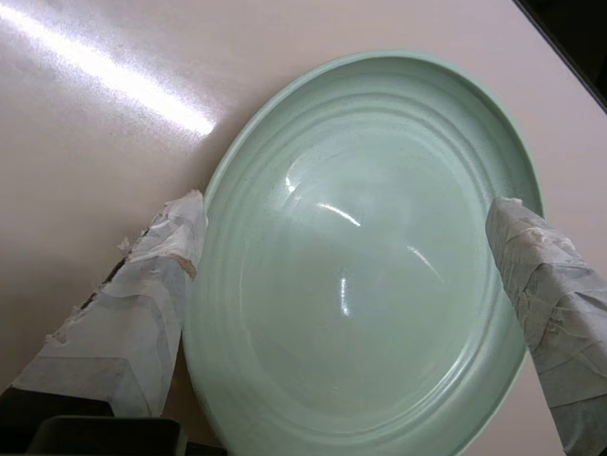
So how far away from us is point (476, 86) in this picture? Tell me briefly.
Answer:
19.0 cm.
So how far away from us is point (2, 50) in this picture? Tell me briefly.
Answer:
13.6 cm.
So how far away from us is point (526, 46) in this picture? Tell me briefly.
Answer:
25.0 cm.
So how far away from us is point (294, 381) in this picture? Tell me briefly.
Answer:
19.2 cm.
